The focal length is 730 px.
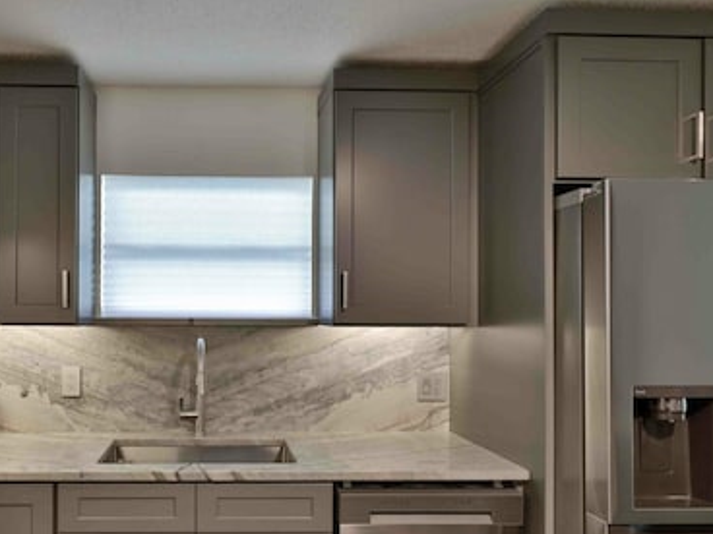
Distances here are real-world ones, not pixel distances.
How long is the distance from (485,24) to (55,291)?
174cm

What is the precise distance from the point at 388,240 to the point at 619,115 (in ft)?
2.86

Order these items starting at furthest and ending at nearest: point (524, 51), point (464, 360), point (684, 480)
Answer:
1. point (464, 360)
2. point (524, 51)
3. point (684, 480)

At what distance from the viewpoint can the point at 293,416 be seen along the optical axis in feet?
9.78

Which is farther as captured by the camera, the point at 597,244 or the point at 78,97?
the point at 78,97

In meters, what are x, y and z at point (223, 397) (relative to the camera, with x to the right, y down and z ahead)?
(-0.55, 0.54, 2.95)

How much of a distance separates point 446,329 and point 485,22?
4.11 ft

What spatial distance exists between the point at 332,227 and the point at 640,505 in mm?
1388

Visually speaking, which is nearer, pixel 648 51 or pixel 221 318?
pixel 648 51

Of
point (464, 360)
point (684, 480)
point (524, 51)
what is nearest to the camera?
point (684, 480)

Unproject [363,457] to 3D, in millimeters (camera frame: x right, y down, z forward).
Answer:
(22, 658, 2484)

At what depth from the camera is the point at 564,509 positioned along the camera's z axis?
2134 mm

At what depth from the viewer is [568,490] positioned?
2.11 meters

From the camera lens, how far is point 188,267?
9.55 feet

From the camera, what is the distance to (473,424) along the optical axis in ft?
9.15

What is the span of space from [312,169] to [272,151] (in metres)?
0.18

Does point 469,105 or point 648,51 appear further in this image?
point 469,105

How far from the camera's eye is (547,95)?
227 cm

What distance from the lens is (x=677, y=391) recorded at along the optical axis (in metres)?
1.91

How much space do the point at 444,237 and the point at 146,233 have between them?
118cm

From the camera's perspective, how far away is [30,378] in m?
2.84

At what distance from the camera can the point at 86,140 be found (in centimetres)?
273

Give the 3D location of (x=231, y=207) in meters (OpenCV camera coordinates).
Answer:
(-0.51, -0.24, 2.96)
